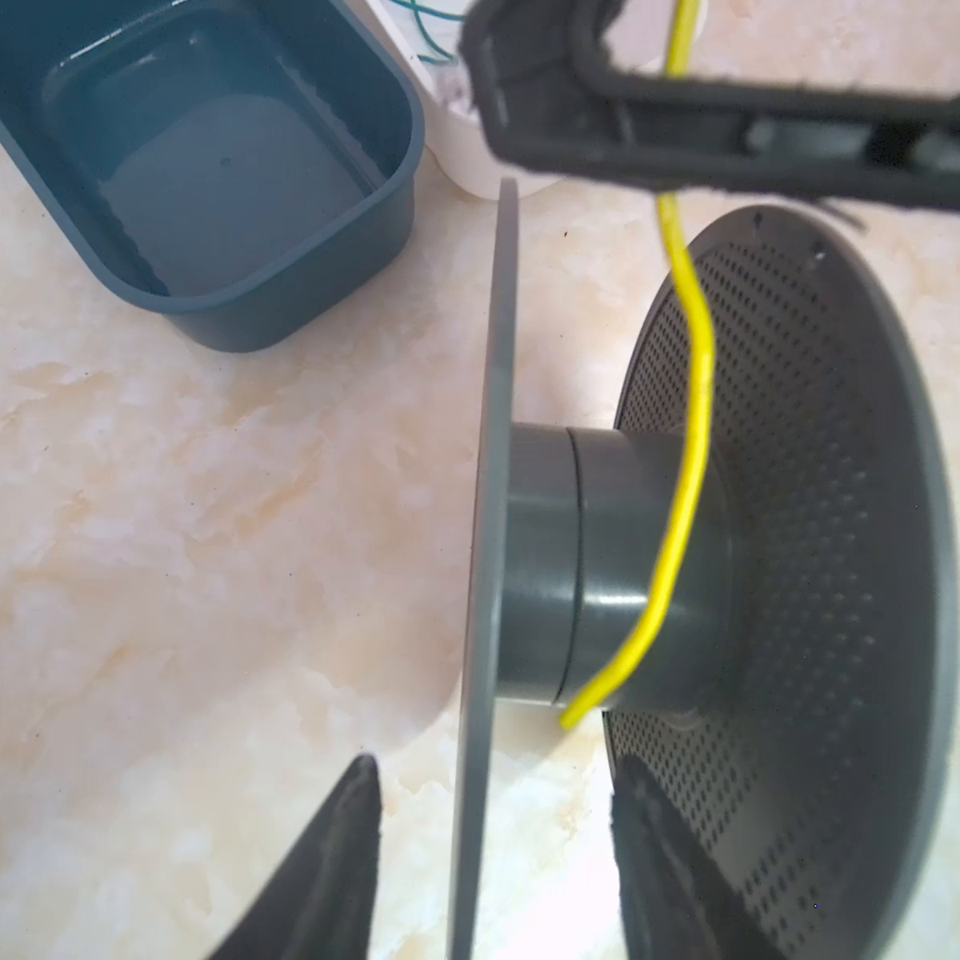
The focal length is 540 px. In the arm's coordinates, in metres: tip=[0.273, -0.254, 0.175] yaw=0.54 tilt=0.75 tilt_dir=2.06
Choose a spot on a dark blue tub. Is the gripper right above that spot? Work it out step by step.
Dark blue tub: pixel (212, 131)
Going straight down, the gripper lands at: (488, 791)
Gap right in the image ≈ -0.155 m
Gap up in the image ≈ 0.298 m
Image right, in the arm's axes = (cos(yaw), sin(yaw)) = (cos(0.54), sin(0.54)) = (0.858, 0.514)
Image up, in the arm's axes = (-sin(yaw), cos(yaw)) = (-0.514, 0.858)
Move = gap right × image right + gap up × image up = -0.155 × (0.858, 0.514) + 0.298 × (-0.514, 0.858) = (-0.286, 0.176) m
New position = tip + move = (0.273, -0.254) + (-0.286, 0.176) = (-0.013, -0.078) m
Length of the move = √((-0.286)² + 0.176²) = 0.336 m
Lined up (within 0.02 m)? 0.336 ≥ 0.02, so no
